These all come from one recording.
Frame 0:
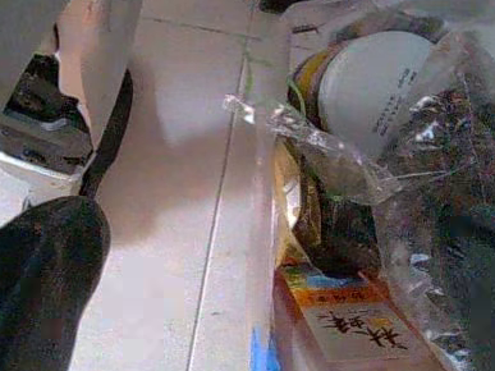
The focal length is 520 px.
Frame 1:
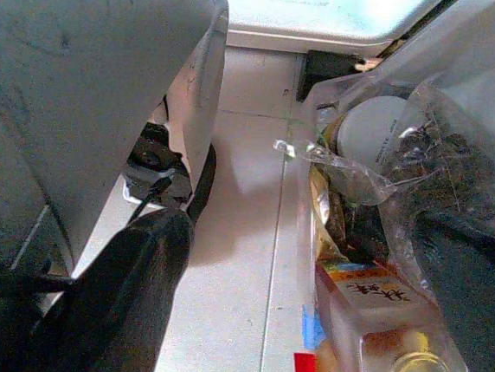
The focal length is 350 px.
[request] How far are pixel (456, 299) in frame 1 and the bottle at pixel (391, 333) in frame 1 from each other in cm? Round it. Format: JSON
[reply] {"answer_cm": 16}
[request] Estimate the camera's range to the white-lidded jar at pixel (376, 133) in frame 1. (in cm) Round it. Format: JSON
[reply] {"answer_cm": 30}
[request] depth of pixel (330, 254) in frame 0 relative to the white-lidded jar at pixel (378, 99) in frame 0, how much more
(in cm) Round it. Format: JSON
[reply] {"answer_cm": 4}
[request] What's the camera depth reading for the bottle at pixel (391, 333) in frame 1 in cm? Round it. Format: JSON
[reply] {"answer_cm": 22}
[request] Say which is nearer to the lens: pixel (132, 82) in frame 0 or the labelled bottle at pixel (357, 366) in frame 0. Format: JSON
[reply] {"answer": "labelled bottle at pixel (357, 366) in frame 0"}
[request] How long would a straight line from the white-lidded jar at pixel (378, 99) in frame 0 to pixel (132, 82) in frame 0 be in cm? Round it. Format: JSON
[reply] {"answer_cm": 34}
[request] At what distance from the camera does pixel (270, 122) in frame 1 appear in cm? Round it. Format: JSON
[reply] {"answer_cm": 58}
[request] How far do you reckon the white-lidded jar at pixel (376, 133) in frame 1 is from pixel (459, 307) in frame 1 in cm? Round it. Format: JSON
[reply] {"answer_cm": 24}
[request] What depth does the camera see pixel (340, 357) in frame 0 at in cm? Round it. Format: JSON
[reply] {"answer_cm": 26}
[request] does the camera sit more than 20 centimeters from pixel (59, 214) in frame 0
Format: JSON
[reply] {"answer": false}
